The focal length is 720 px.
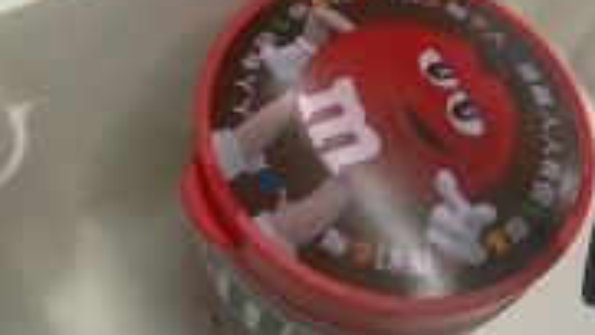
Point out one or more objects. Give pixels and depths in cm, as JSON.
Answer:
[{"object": "red printed lid", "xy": [379, 175], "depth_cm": 10.9}]

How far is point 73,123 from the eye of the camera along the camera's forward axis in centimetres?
14.0

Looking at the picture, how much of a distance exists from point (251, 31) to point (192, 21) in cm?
2.0

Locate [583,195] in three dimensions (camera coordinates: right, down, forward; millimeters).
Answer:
(43, 4, 115)

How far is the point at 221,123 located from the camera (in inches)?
4.39

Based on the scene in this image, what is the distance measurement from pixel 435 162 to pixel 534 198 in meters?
0.016

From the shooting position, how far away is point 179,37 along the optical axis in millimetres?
137

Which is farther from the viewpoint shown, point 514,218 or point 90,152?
point 90,152

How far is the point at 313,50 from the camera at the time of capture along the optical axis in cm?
11.8

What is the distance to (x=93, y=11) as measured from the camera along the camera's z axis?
0.118m

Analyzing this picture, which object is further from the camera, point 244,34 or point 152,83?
point 152,83

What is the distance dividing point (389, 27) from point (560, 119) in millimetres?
31

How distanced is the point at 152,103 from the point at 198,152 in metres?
0.044

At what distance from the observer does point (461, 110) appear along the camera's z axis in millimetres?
116

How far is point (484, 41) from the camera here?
0.410 ft

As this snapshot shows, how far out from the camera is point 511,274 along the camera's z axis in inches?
4.22

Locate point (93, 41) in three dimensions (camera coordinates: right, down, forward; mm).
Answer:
(-37, -23, 124)

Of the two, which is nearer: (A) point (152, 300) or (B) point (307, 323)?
(B) point (307, 323)
